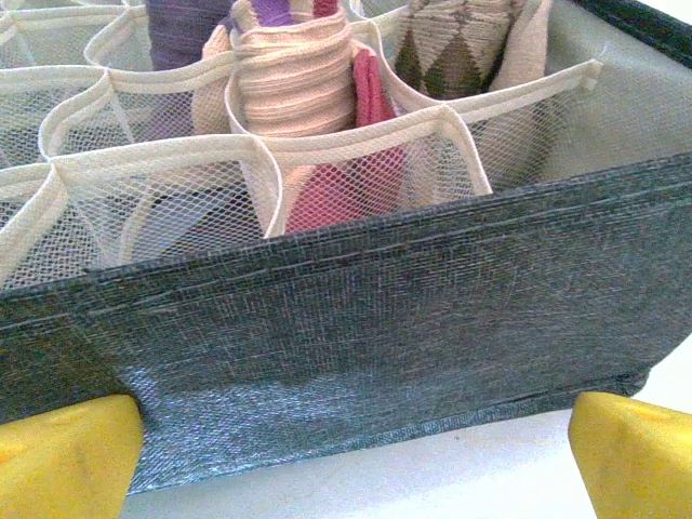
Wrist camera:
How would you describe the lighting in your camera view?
Bright, with washed-out pale areas.

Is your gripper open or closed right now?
My gripper is open, with its two yellow fingers wide apart.

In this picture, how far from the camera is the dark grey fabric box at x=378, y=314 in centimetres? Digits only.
9.0

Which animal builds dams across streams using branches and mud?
Beavers build dams across streams using branches and mud.

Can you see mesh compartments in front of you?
Yes, there are white mesh compartments in view.

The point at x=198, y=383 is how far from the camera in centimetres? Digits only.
9.4

